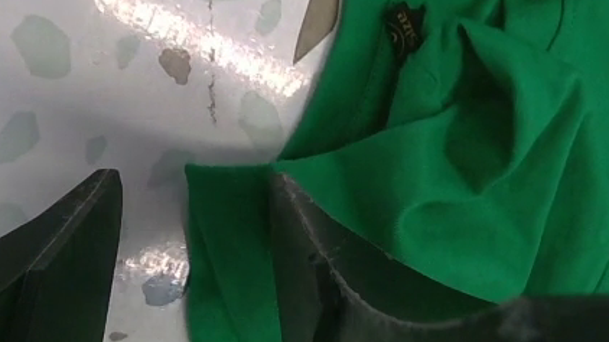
If arms enter from the left and right edges of the photo and the nearer arm always does the grasp, should the left arm take the green cloth at (505, 160)?
Answer:
no
If a curtain were drawn across the photo starting from the right edge, would the green cloth at (505, 160) be hidden before the centre is?
Answer:
yes
